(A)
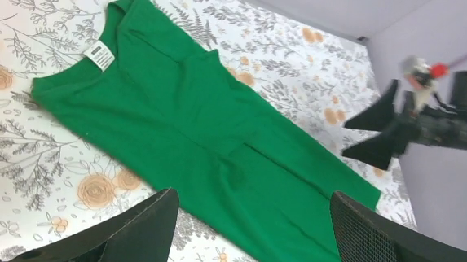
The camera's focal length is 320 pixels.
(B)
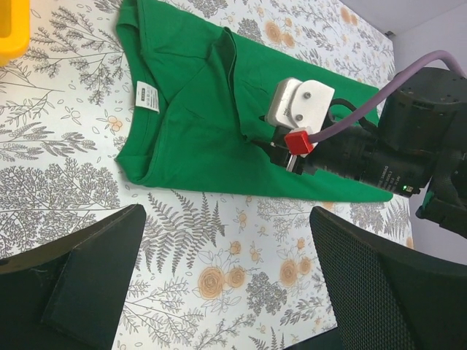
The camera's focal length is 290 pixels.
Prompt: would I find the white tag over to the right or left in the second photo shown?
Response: Left

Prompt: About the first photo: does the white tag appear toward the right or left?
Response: Left

